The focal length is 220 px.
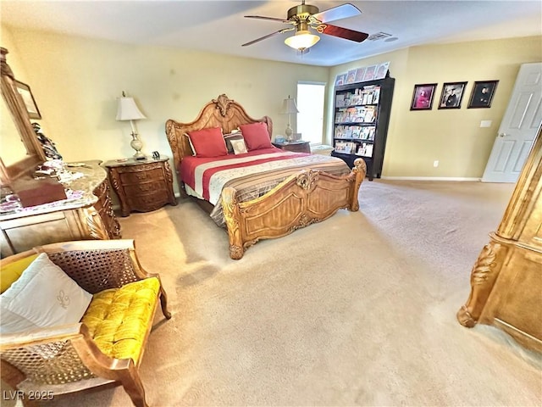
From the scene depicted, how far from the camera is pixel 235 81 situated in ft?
12.8

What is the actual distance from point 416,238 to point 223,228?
2.18 meters

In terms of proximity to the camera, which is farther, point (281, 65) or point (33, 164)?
point (281, 65)

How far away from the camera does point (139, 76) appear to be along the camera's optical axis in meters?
3.13

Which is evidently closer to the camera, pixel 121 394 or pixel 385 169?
pixel 121 394

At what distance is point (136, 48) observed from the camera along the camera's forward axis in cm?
303

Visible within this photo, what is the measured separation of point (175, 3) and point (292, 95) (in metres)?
3.06

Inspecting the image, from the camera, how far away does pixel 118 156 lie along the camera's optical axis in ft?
10.7

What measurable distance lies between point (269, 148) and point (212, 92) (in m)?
1.32

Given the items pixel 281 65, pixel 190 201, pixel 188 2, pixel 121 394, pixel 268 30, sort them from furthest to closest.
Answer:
1. pixel 281 65
2. pixel 190 201
3. pixel 268 30
4. pixel 188 2
5. pixel 121 394

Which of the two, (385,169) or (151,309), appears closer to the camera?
(151,309)

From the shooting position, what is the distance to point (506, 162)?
157 inches

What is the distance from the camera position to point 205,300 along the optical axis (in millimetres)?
1743

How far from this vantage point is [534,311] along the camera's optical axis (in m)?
1.24

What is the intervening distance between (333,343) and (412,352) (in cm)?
46

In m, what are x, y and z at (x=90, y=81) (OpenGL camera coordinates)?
(-2.31, 1.55, -2.87)

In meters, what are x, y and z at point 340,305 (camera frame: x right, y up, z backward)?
(0.52, -0.76, -1.68)

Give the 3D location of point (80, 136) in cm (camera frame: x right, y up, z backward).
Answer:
(-251, 89, -295)

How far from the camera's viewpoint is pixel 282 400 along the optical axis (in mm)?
1132

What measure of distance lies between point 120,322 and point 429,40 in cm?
498

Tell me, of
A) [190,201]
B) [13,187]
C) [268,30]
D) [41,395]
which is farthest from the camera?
[190,201]

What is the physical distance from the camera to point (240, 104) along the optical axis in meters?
4.07

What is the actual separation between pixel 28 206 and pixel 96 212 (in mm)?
335
